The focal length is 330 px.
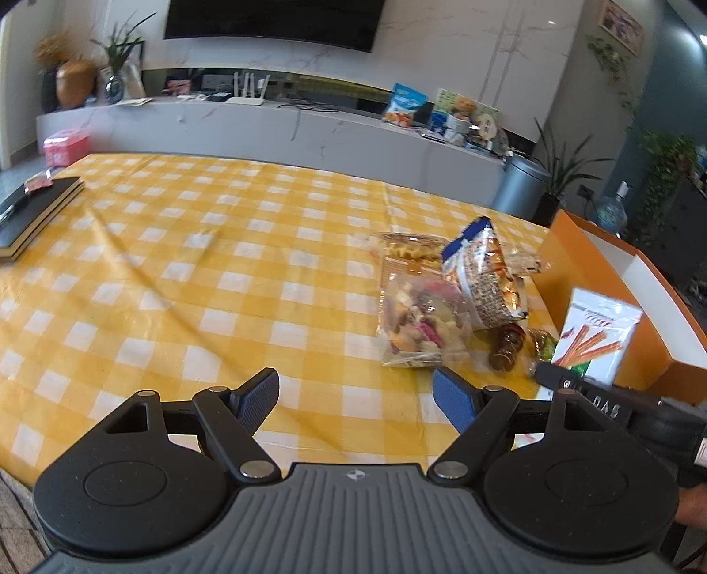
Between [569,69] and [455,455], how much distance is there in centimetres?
238.6

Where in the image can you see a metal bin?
(522, 186)

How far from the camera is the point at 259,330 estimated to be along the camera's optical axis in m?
0.27

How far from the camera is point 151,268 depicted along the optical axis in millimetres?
291

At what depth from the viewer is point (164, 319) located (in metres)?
0.24

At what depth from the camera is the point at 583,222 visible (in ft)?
1.32

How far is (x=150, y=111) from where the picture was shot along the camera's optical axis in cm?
133.9

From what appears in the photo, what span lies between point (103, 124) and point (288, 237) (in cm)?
195.5

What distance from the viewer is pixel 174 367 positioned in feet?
0.71

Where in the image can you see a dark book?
(31, 217)

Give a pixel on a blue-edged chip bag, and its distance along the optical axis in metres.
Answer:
[482,278], 0.265 metres

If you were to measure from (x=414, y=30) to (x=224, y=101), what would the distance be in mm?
1091

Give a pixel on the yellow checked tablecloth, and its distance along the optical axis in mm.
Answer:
[177, 274], 294 mm

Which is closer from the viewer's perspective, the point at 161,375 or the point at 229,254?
the point at 161,375

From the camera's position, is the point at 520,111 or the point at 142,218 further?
the point at 520,111

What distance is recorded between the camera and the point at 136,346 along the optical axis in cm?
21.9

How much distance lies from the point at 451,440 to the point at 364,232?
0.952 ft

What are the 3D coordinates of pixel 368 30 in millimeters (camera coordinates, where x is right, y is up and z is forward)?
(65, 1345, 1281)

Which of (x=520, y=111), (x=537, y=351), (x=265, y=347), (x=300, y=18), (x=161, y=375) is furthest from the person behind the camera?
(x=520, y=111)

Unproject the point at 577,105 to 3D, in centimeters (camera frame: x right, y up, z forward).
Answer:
(145.6, 124.5, 153.0)

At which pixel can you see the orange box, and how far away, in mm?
(588, 261), 322 mm

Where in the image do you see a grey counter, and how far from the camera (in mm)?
[265,128], 1479 mm

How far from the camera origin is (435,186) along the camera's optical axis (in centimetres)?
170.8
